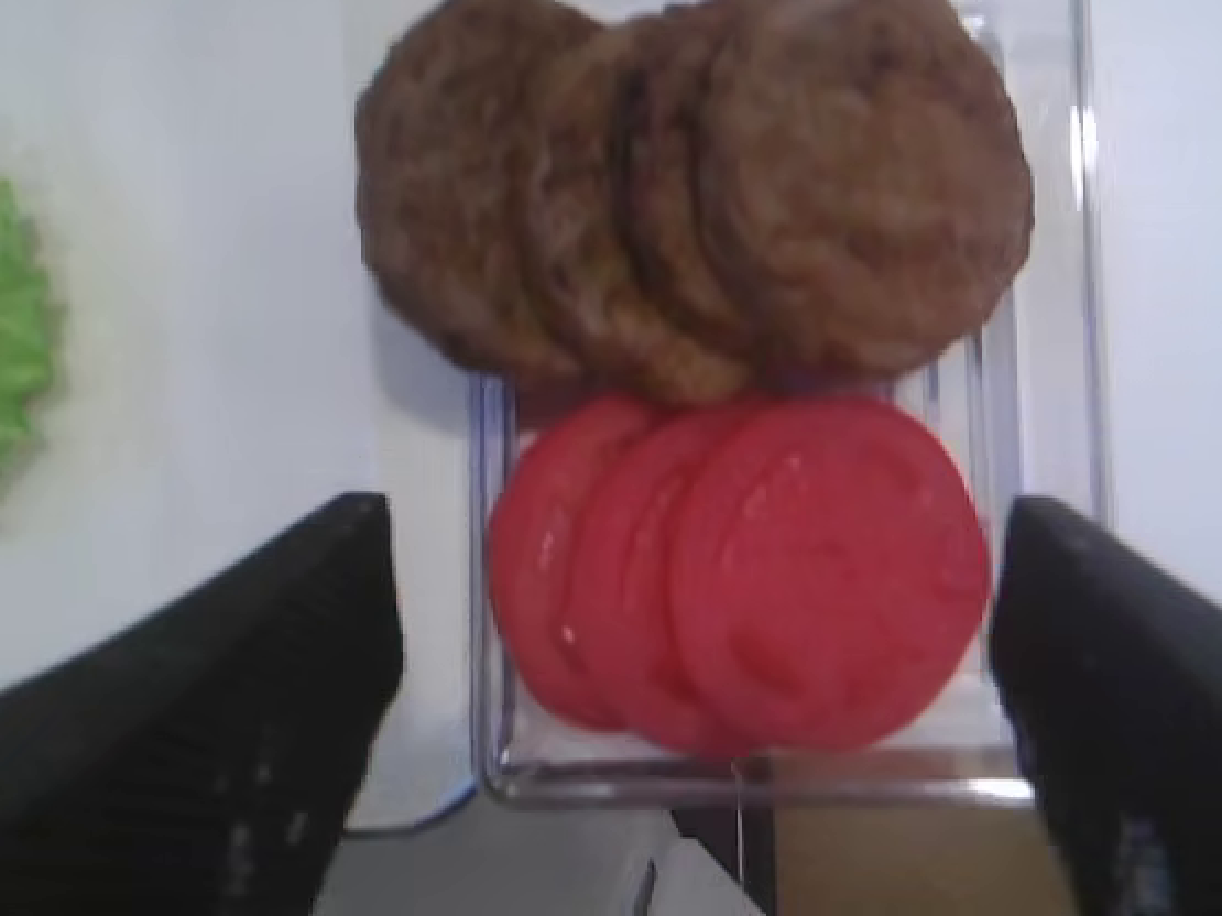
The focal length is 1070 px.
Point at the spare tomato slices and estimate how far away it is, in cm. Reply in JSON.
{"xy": [751, 564], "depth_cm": 22.8}
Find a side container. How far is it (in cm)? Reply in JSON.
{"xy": [1049, 192], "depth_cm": 26.9}
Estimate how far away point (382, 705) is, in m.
0.118
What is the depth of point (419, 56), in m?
0.206
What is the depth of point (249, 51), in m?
0.285
